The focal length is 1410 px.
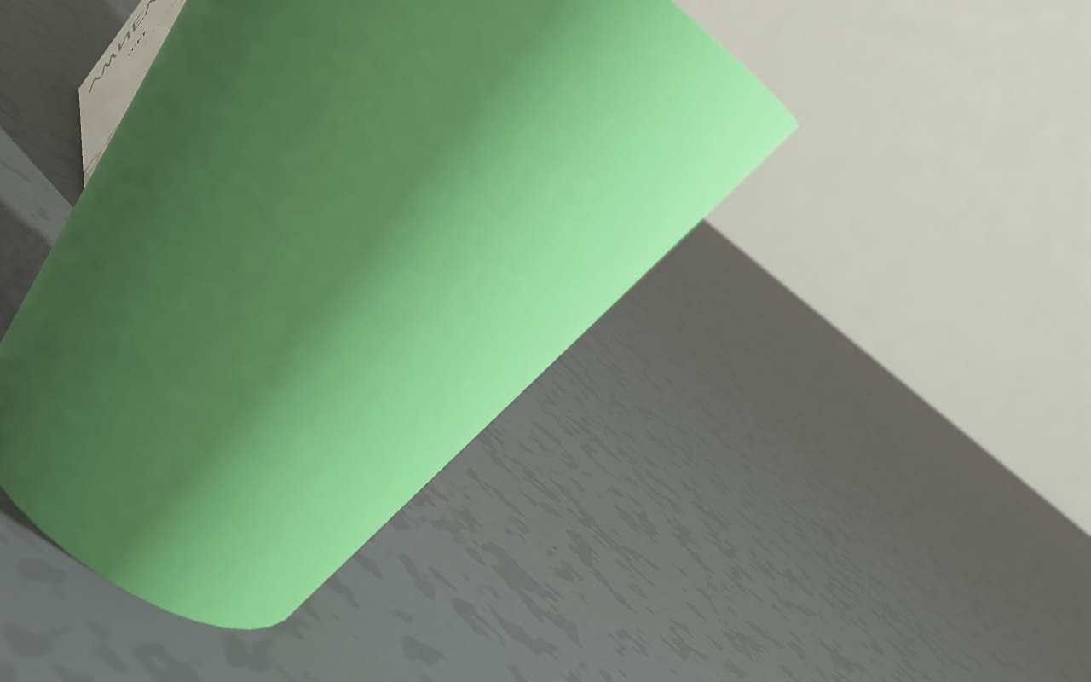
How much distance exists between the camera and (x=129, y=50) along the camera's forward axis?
346mm

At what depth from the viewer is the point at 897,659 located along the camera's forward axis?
0.480 meters

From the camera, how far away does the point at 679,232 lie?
0.609ft

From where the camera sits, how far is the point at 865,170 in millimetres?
2839

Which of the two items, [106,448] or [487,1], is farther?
[106,448]

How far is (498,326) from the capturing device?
175 millimetres

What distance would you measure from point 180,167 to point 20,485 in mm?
47

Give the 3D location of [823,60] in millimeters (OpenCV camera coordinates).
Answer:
(564, -567, 2849)

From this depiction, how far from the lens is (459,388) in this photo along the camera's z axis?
0.590ft

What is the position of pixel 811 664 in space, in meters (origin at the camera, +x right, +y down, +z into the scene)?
(0.074, 0.090, 0.393)

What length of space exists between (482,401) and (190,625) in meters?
0.048

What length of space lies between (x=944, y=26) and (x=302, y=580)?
2.809 m

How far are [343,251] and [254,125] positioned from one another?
0.71 inches

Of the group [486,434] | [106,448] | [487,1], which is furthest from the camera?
[486,434]

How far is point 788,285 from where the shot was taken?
2881mm

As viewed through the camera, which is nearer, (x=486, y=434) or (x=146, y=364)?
(x=146, y=364)

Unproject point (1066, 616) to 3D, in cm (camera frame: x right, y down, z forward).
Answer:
(38.0, 20.1, 102.5)

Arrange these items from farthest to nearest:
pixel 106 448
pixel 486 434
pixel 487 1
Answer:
pixel 486 434 > pixel 106 448 > pixel 487 1

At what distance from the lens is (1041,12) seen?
2756 millimetres

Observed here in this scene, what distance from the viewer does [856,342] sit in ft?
9.370

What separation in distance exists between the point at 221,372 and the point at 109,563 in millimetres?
31

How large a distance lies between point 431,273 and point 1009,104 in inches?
110.48
